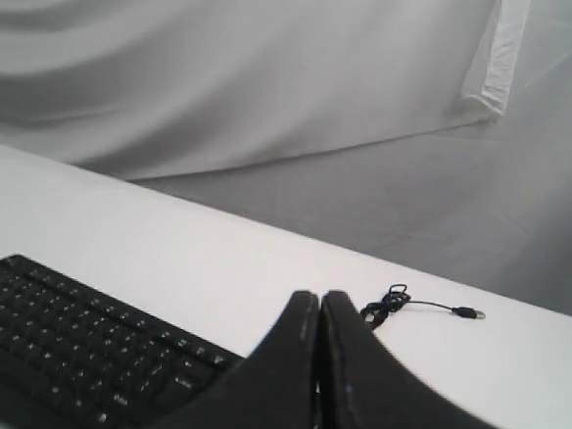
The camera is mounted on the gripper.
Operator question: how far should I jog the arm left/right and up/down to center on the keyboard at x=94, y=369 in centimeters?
left: 17.2 / down: 17.6
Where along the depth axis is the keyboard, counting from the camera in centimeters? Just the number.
38.7
